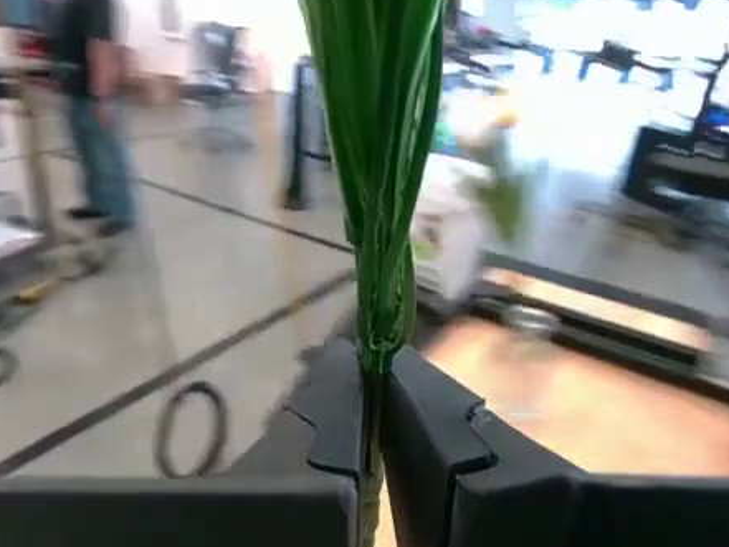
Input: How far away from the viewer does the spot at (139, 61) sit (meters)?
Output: 5.341 meters
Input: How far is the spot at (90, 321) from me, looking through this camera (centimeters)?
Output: 219.9 centimeters
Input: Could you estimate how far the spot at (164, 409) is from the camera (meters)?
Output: 1.716 meters
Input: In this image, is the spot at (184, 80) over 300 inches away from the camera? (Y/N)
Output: N
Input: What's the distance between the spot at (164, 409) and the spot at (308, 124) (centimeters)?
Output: 232.8 centimeters
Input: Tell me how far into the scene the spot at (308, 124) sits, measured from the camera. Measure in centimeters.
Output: 353.0 centimeters
